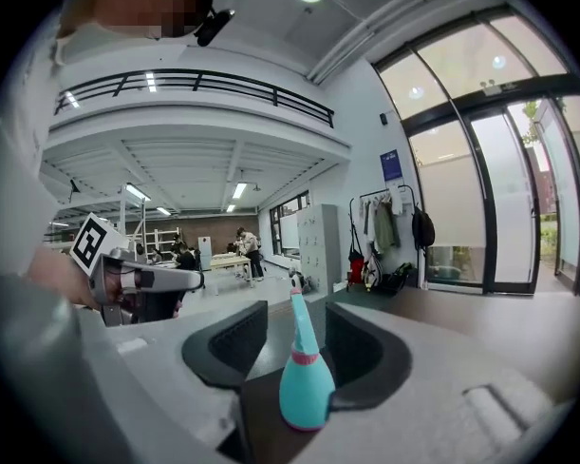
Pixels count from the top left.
### What's the z-distance of the spot at pixel (209,244) from the camera?
A: 1.13 metres
B: 2.47 metres
C: 5.40 metres
C

### Does the spot at pixel (189,160) sit beyond the 3.8 metres mark from the camera?
A: Yes
B: No
B

### Who's farther from the camera here, the spot at pixel (313,287) or the spot at pixel (349,294)?
A: the spot at pixel (349,294)
B: the spot at pixel (313,287)
B

### Work out how far the spot at pixel (249,106) is from the camera's viewpoint.
A: 0.73 metres
B: 2.69 metres
C: 0.38 metres
D: 1.41 metres
D

### Find the depth of the spot at pixel (339,235).
A: 5.13 metres
B: 2.77 metres
B

### Depth estimate for the spot at pixel (336,162), please.
A: 2.44 metres
B: 9.70 metres
C: 19.34 metres
D: 4.86 metres
A

